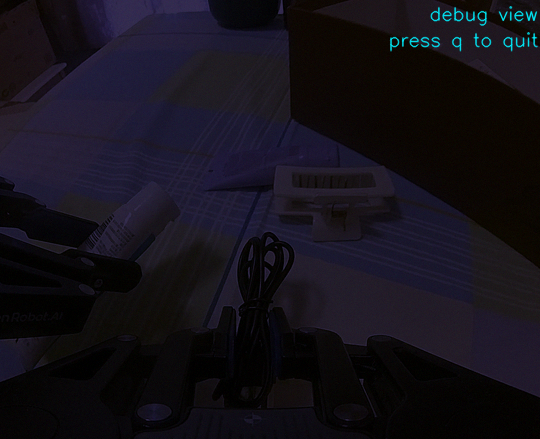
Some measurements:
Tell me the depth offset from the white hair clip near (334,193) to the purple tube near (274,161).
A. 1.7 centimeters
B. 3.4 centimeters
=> B. 3.4 centimeters
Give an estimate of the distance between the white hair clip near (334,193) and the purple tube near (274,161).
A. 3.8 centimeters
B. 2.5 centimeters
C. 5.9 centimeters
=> C. 5.9 centimeters
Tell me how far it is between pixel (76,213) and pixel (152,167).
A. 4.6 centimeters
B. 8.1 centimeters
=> B. 8.1 centimeters
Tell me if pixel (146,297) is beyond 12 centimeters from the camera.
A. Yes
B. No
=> A. Yes
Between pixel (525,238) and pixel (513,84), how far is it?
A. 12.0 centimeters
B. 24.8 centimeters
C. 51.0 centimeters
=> B. 24.8 centimeters
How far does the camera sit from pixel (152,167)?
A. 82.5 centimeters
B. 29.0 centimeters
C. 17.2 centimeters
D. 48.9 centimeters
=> B. 29.0 centimeters
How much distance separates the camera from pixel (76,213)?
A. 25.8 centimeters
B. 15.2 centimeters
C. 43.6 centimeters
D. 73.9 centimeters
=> A. 25.8 centimeters
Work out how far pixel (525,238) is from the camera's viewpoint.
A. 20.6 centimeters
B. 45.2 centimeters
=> A. 20.6 centimeters
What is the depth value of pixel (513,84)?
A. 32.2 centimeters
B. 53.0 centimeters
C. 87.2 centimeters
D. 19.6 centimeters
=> A. 32.2 centimeters
